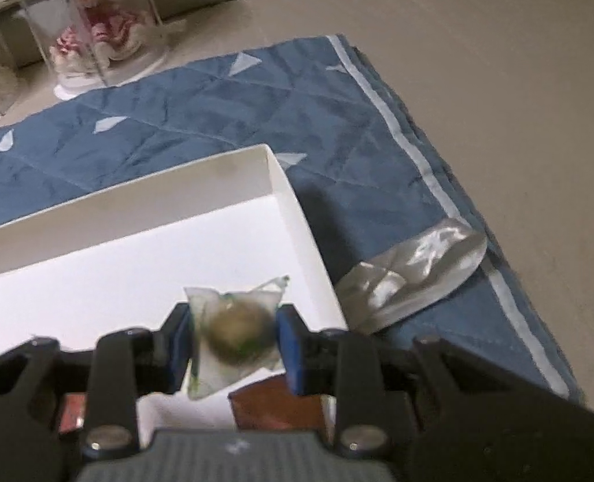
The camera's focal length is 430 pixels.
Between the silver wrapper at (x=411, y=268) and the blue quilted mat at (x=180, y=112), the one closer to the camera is the silver wrapper.
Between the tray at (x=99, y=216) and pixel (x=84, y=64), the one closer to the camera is the tray at (x=99, y=216).
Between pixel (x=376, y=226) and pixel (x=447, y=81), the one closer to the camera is pixel (x=376, y=226).
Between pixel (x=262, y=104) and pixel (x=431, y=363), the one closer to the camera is pixel (x=431, y=363).
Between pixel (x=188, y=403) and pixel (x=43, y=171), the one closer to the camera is pixel (x=188, y=403).
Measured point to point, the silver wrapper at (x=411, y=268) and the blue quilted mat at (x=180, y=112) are 30.0 cm apart.
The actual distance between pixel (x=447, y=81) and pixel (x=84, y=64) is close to 49.3 cm.
